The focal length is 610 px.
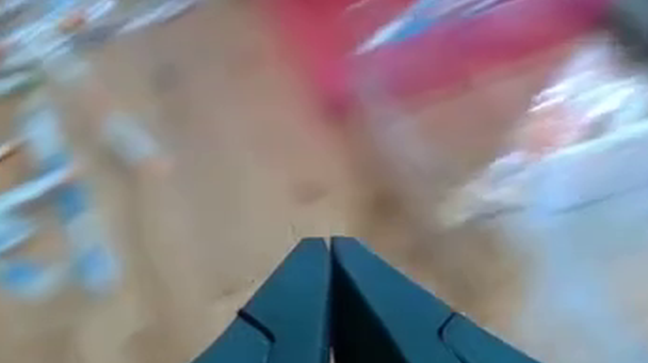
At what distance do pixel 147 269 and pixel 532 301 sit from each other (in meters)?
0.234

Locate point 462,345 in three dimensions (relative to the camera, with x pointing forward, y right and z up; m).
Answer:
(0.070, 0.015, -0.018)

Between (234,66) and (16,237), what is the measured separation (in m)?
0.210

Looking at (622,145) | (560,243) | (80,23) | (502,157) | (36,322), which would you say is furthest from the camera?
(80,23)

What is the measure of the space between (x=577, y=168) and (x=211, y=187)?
0.251m

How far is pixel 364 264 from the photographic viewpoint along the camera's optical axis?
0.094 meters

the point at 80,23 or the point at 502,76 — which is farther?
the point at 80,23

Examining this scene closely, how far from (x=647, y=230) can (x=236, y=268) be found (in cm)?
25.7

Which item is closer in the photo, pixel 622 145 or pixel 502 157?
pixel 622 145

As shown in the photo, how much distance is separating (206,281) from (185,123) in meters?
0.135

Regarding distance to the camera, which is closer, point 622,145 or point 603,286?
point 622,145

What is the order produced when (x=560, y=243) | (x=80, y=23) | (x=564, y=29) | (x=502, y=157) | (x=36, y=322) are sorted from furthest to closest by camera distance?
(x=80, y=23)
(x=564, y=29)
(x=502, y=157)
(x=560, y=243)
(x=36, y=322)

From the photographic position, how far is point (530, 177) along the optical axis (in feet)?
1.327

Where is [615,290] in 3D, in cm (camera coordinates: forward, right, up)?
(37.3, 17.0, -6.4)

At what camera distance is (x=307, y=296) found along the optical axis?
0.267ft

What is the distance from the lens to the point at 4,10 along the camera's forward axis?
54.2cm

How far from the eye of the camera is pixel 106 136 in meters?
0.451

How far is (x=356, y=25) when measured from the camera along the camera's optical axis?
51.7 centimetres

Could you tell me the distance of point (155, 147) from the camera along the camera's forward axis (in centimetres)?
44.3

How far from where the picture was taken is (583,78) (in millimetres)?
457

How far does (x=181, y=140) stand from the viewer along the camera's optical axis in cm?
44.8

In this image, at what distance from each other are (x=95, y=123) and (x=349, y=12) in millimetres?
231

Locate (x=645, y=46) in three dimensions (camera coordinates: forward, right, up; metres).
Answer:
(0.472, 0.239, 0.102)
